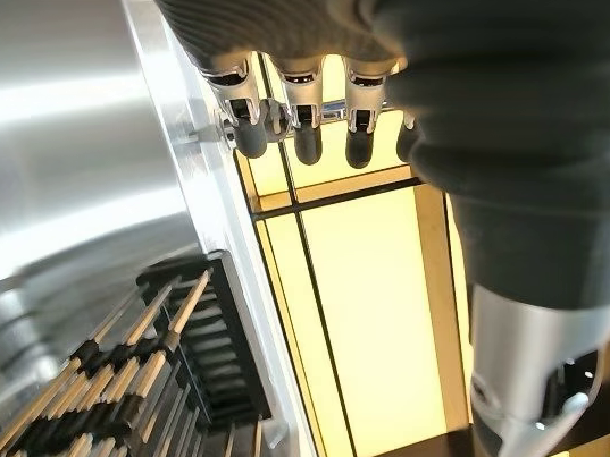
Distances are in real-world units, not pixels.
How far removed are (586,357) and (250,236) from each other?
39.0 centimetres

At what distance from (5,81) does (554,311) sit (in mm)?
407

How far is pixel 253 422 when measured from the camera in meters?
0.450

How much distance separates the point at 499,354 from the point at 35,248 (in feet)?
1.327

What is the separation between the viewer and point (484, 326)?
6.9cm

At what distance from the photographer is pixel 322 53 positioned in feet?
0.315

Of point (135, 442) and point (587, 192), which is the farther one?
point (135, 442)

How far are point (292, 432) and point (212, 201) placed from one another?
0.366 metres

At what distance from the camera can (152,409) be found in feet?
1.093

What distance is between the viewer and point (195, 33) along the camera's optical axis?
9.2 centimetres

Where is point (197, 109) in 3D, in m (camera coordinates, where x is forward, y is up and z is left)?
(0.358, 0.117, 0.105)

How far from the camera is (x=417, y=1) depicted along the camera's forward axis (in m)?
0.050

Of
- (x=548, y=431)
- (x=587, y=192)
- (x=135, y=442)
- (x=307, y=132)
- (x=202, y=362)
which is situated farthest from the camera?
(x=202, y=362)

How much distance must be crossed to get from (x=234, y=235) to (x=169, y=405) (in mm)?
185

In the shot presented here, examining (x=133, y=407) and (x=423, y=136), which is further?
(x=133, y=407)

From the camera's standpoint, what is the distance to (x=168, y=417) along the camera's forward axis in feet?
1.179

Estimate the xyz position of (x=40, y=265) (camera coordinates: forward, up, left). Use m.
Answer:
(0.355, -0.036, 0.250)

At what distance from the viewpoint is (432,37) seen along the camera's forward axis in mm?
52

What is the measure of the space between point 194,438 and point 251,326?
0.138 m

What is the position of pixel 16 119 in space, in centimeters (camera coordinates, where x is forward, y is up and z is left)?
(32.1, 9.3, 24.5)

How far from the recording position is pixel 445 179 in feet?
0.202

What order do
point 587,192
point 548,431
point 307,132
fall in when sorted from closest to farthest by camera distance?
point 587,192, point 548,431, point 307,132
